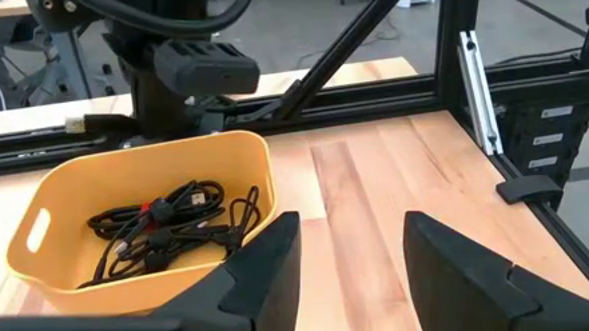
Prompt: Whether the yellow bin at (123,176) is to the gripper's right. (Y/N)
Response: N

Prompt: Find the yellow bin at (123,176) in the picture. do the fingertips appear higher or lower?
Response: lower

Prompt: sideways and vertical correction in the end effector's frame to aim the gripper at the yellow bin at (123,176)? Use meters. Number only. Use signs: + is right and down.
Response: (-0.201, 0.106)

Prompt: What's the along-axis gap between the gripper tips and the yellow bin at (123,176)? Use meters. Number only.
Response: 0.296

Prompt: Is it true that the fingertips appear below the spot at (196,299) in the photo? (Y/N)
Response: N

